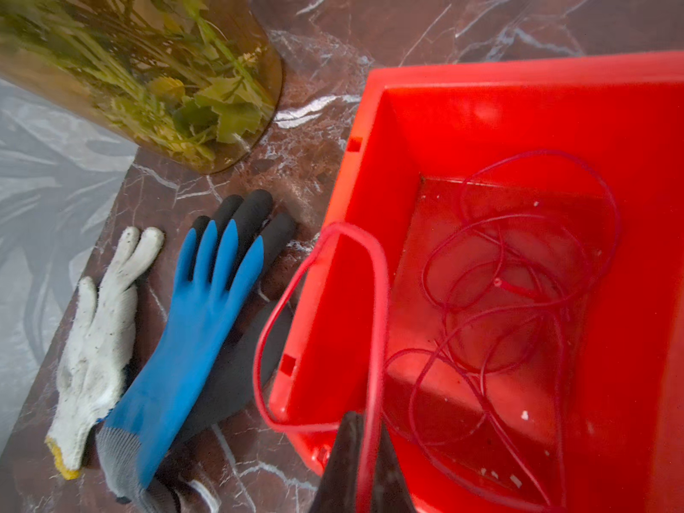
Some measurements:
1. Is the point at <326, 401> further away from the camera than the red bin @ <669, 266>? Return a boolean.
true
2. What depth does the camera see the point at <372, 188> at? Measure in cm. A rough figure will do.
13 cm or so.
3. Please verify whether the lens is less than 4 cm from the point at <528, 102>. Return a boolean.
false
